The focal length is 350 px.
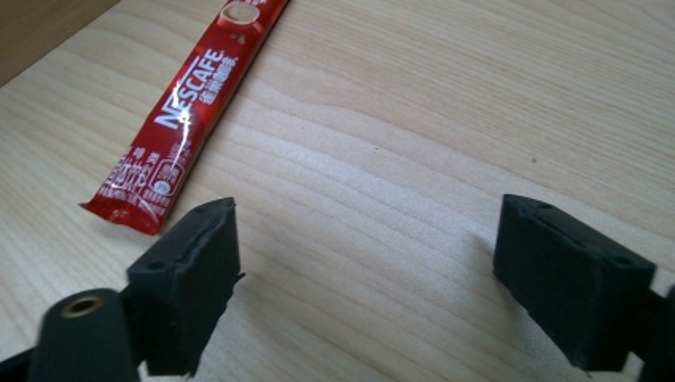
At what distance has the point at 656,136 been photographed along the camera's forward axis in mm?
121

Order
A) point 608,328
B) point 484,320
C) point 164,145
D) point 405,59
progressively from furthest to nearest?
1. point 405,59
2. point 164,145
3. point 484,320
4. point 608,328

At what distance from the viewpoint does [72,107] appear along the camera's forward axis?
0.14 m

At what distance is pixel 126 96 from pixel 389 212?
0.12m

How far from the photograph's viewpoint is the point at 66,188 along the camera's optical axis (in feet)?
0.41

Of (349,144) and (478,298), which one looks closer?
(478,298)

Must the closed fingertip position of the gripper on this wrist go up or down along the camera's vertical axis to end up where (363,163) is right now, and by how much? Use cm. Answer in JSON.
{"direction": "up", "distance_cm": 1.9}

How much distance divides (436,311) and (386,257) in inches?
0.84

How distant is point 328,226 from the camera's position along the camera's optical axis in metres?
0.11

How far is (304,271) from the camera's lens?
107 mm

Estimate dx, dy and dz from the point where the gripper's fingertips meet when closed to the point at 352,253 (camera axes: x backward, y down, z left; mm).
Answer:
(4, 11, 4)

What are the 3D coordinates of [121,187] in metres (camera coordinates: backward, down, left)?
(-0.112, -0.002, 0.070)

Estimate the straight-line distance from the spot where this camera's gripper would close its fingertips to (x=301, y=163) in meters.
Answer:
0.03

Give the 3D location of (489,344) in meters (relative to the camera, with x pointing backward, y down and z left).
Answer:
(-0.095, 0.042, -0.042)

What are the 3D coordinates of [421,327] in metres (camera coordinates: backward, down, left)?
(-0.098, 0.038, -0.024)

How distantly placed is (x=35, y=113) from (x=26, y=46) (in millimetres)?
35

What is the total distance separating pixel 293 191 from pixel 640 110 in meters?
0.13

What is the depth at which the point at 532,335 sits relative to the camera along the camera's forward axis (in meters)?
0.10

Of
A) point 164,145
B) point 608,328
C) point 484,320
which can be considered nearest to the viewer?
point 608,328

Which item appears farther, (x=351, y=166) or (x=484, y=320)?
(x=351, y=166)

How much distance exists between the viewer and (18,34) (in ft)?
0.49

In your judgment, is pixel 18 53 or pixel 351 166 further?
pixel 18 53

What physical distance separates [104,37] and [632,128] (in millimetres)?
228

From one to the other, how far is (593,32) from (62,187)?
0.22 metres

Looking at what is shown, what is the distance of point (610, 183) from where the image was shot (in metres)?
0.11

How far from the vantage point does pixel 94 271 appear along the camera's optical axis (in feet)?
0.37

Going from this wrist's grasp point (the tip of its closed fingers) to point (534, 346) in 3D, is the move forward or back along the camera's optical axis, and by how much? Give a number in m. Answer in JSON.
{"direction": "back", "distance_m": 0.018}
